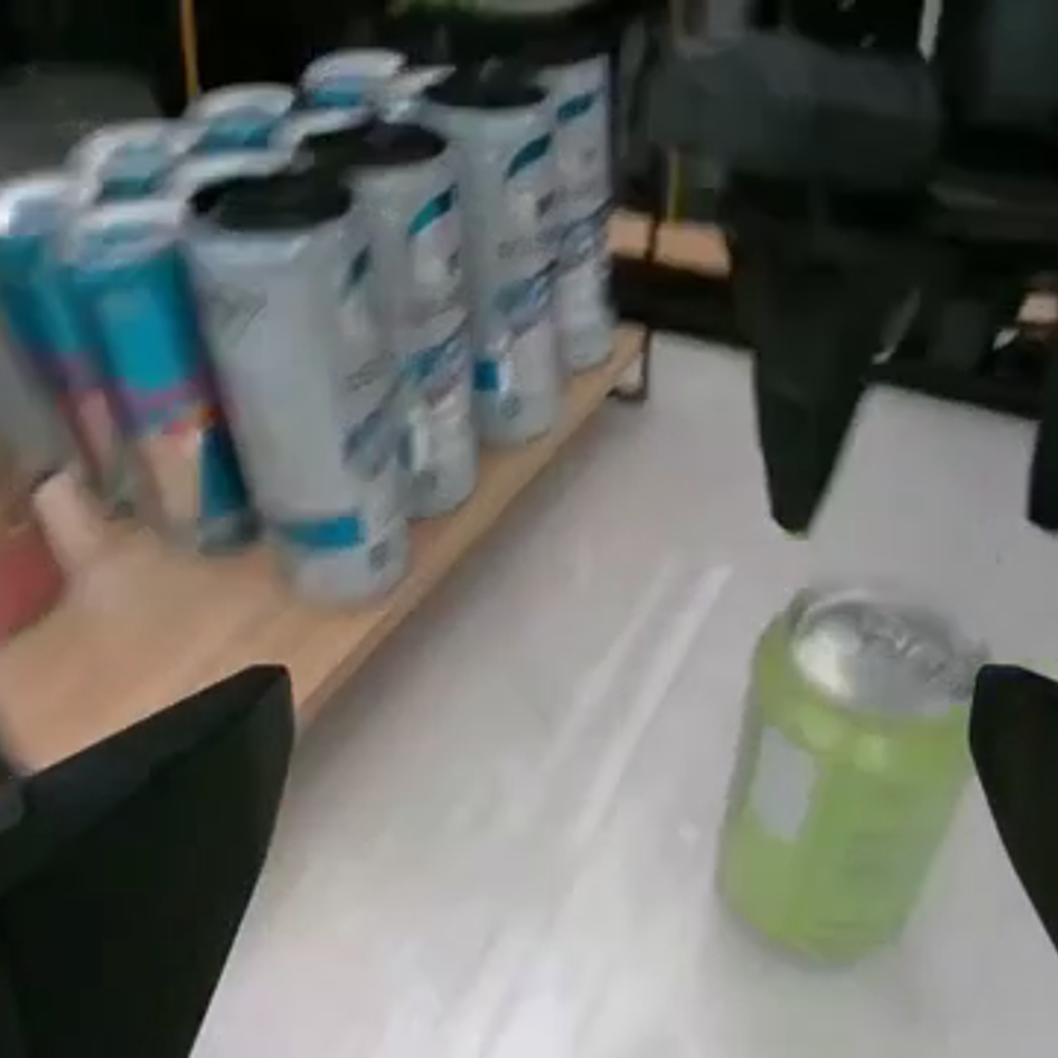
I'd like to know which is nearer the camera: the white can at [483, 113] or the green can at [856, 724]. Answer in a sentence. From the camera's viewpoint, the closer of the white can at [483, 113] and the green can at [856, 724] is the green can.
I'd like to know the width of the green can at [856, 724]. Answer in a sentence. The green can at [856, 724] measures 5.8 centimeters across.
